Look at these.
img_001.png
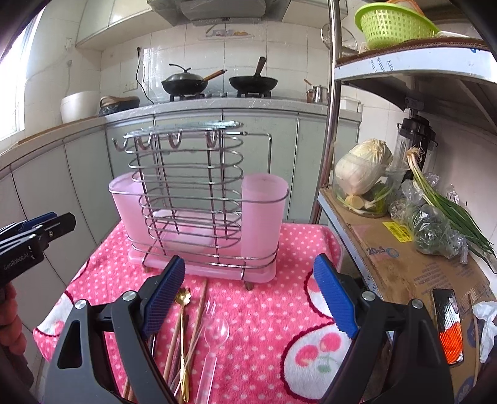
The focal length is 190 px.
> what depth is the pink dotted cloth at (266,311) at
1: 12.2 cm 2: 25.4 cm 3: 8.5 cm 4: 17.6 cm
2: 25.4 cm
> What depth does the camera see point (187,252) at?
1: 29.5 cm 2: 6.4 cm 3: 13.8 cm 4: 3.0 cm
1: 29.5 cm
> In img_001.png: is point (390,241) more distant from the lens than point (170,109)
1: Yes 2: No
2: No
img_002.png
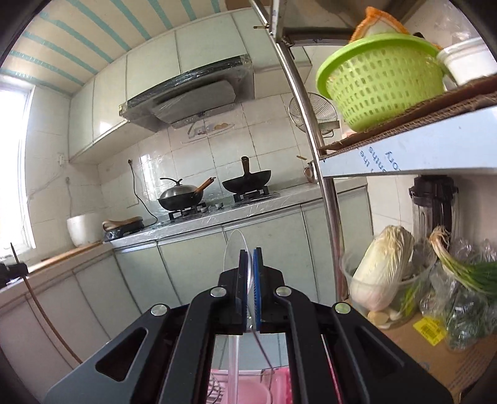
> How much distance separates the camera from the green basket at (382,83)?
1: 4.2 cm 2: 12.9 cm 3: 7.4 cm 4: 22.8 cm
2: 12.9 cm
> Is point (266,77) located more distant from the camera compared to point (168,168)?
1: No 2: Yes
1: No
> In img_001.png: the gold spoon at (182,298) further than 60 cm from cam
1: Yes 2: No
2: No
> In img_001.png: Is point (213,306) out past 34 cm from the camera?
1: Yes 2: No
2: No
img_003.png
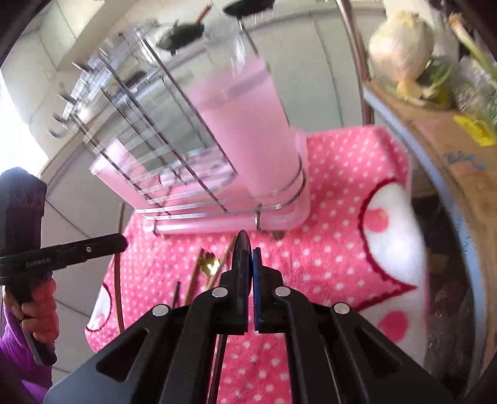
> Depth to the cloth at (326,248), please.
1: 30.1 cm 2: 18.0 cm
2: 18.0 cm
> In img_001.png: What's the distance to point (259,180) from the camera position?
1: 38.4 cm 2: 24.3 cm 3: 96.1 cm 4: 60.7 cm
2: 24.3 cm
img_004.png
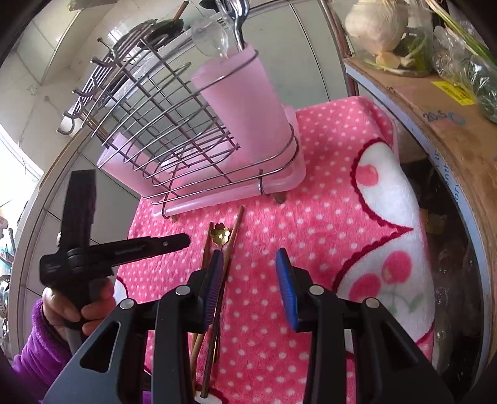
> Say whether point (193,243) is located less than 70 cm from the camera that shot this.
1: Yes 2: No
1: Yes
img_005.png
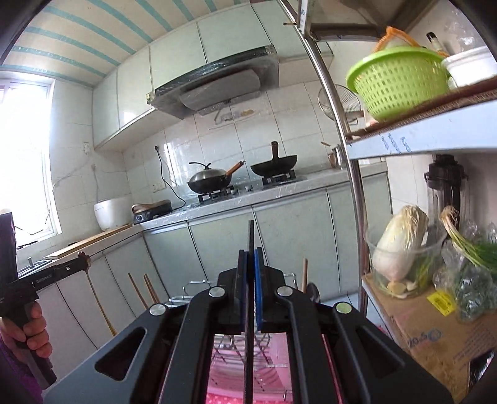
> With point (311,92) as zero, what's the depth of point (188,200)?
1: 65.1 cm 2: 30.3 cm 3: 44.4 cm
2: 30.3 cm
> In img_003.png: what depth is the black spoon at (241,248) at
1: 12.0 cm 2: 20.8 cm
1: 12.0 cm
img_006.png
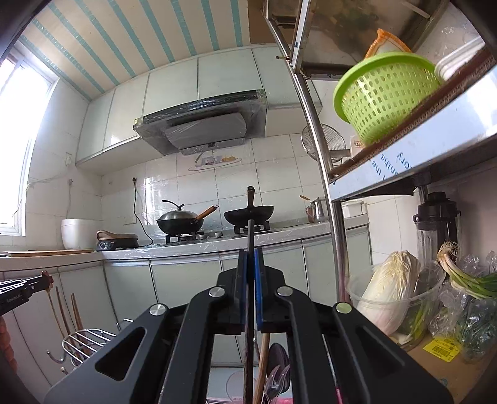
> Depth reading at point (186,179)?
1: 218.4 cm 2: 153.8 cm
2: 153.8 cm
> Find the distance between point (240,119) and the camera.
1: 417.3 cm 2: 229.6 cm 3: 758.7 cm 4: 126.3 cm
4: 126.3 cm
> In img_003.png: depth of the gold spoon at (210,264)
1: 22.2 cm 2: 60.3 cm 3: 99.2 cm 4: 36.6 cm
1: 22.2 cm
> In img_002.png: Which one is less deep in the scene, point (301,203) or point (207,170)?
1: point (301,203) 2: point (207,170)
1: point (301,203)
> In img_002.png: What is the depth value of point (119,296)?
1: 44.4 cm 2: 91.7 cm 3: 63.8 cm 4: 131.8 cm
2: 91.7 cm
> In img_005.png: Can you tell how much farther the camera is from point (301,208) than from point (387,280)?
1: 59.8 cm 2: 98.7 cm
1: 59.8 cm
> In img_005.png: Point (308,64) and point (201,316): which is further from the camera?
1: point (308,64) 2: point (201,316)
1: point (308,64)
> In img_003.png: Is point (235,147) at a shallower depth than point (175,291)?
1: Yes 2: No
1: Yes
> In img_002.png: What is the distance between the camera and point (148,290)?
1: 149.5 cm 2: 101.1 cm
2: 101.1 cm
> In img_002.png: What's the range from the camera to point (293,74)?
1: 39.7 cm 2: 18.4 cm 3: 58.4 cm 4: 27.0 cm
1: 39.7 cm
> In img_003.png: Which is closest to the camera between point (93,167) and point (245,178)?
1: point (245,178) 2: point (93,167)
1: point (245,178)
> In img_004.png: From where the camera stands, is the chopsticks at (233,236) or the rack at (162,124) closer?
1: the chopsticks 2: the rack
1: the chopsticks
